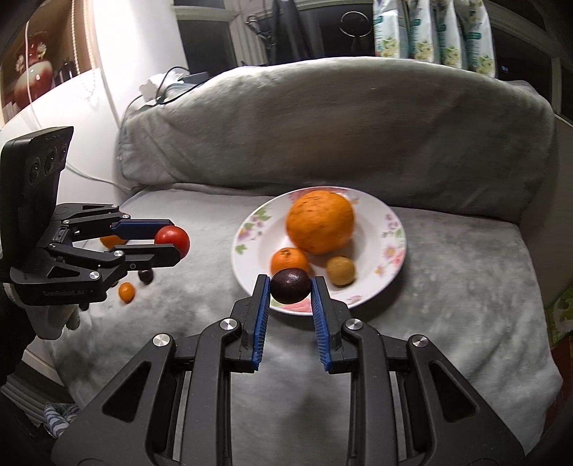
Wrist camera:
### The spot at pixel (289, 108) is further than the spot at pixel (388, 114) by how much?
~35 mm

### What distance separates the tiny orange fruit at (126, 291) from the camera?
~225 mm

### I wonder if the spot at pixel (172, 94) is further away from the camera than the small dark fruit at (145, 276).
yes

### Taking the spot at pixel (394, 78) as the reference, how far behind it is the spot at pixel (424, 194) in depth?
~70 mm

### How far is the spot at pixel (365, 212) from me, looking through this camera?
~249 mm

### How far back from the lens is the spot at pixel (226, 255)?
~267 mm

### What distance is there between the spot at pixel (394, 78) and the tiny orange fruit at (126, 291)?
~412 mm

